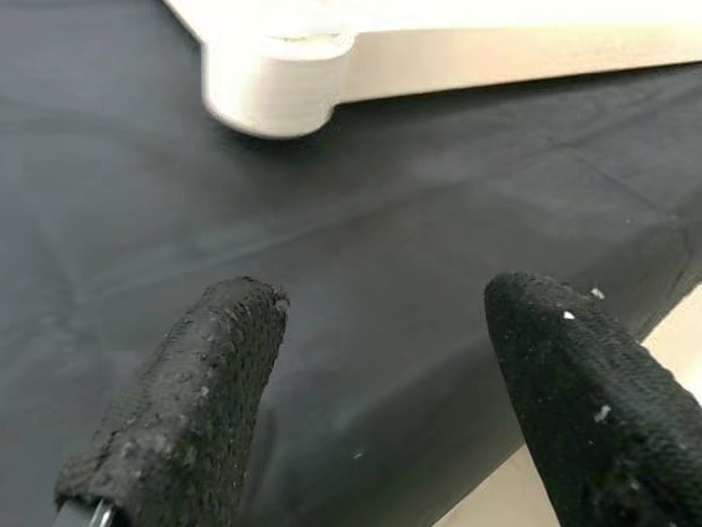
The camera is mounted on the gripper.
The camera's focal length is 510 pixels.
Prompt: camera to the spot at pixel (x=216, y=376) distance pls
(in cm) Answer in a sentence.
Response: The spot at pixel (x=216, y=376) appears at a camera distance of 6.7 centimeters.

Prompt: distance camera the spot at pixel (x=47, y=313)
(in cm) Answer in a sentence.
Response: The camera sees the spot at pixel (x=47, y=313) at a depth of 14.4 centimeters.

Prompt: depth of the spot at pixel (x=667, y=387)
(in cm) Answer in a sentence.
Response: The spot at pixel (x=667, y=387) lies at roughly 6.3 centimeters from the camera.

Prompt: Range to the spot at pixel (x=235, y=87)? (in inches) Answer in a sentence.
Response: The camera sees the spot at pixel (x=235, y=87) at a depth of 8.0 inches.

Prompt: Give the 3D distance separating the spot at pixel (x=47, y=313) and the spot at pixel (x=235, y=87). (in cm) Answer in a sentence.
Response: The Euclidean distance from the spot at pixel (x=47, y=313) to the spot at pixel (x=235, y=87) measures 11.1 centimeters.

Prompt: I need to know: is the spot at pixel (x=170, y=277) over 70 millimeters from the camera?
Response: yes

